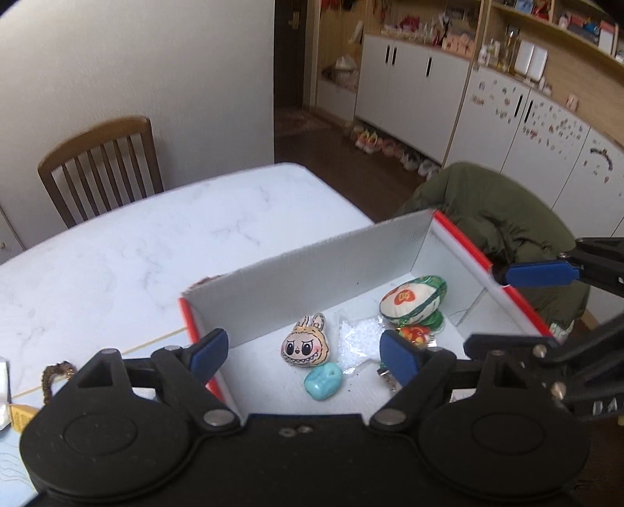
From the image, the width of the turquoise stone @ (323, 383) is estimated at 39 millimeters.
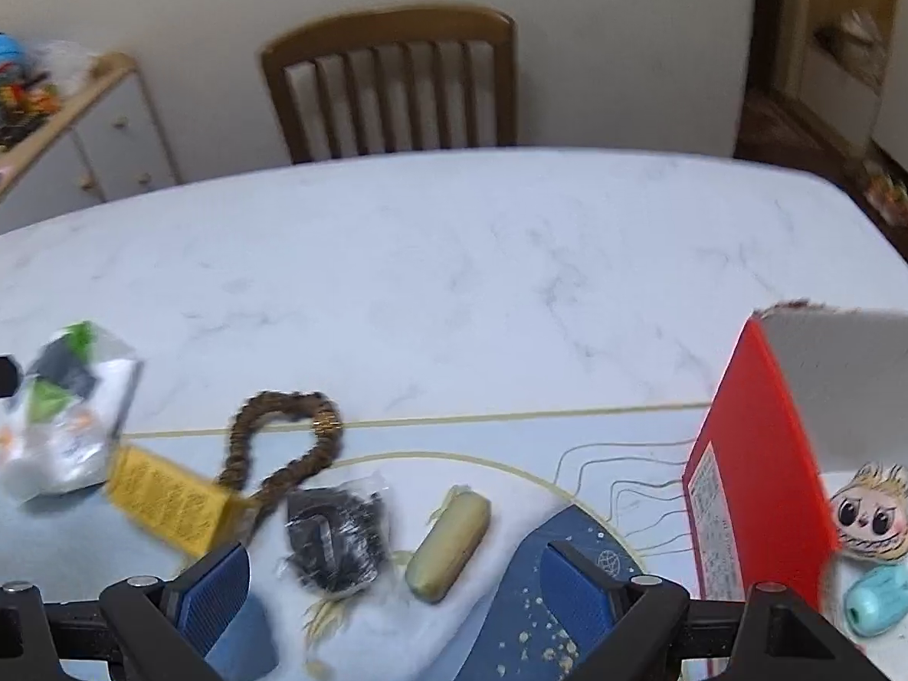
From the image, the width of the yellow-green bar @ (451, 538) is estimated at 21 millimeters.
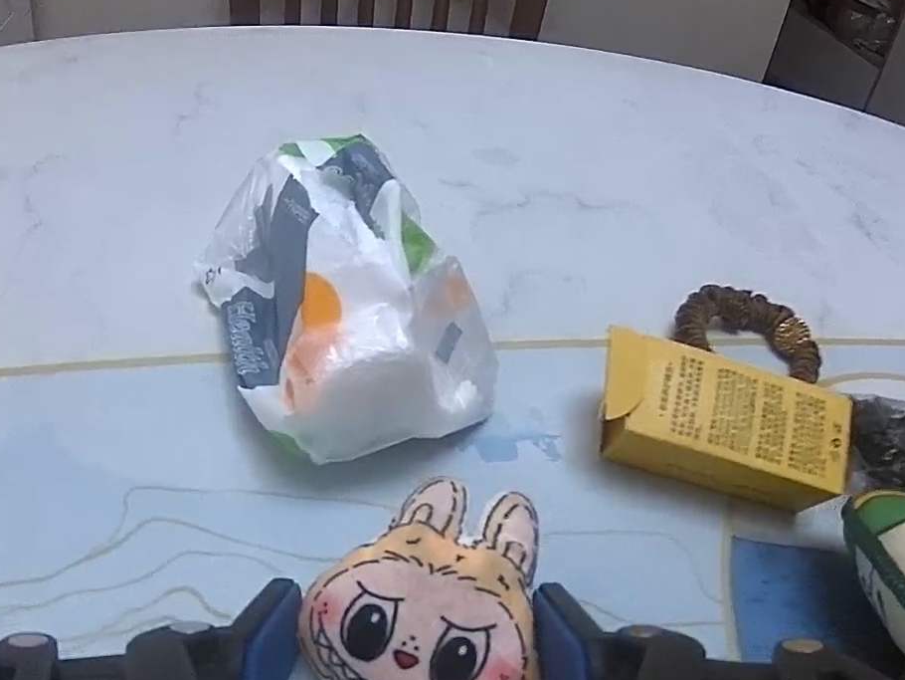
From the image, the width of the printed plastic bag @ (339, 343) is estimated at 71 millimeters.
